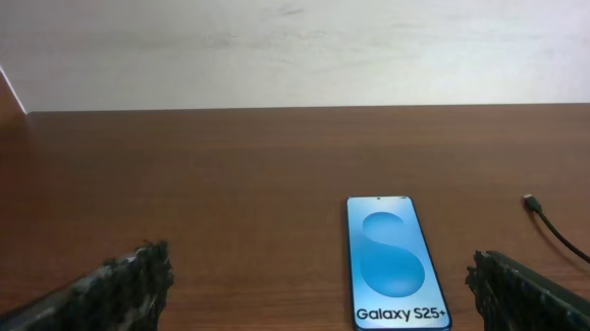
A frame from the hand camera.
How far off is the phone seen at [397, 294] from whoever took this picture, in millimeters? 273 mm
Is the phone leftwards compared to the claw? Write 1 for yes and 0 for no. 0
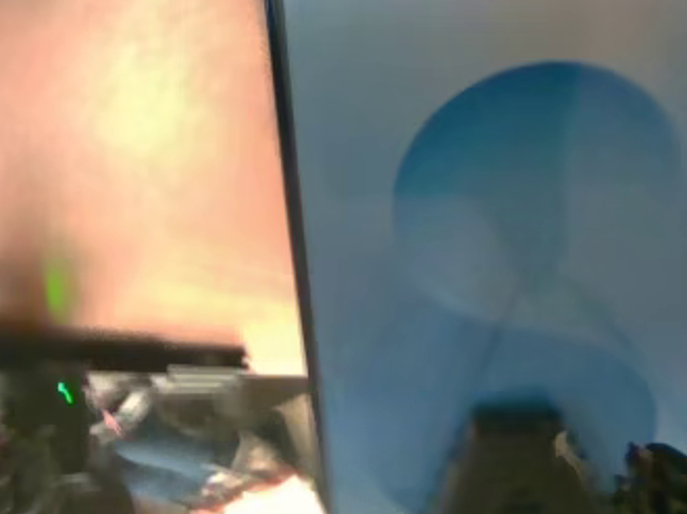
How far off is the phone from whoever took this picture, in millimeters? 111 mm
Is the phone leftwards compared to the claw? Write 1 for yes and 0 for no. 0
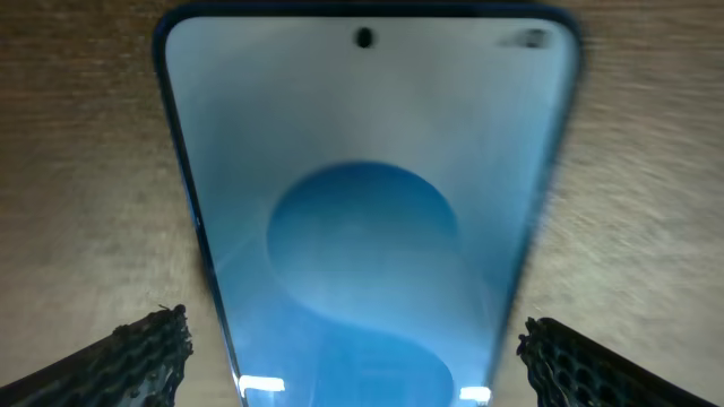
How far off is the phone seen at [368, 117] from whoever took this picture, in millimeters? 70 mm
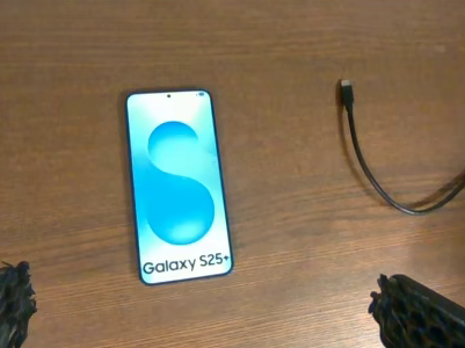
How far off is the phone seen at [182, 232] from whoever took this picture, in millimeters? 305 mm
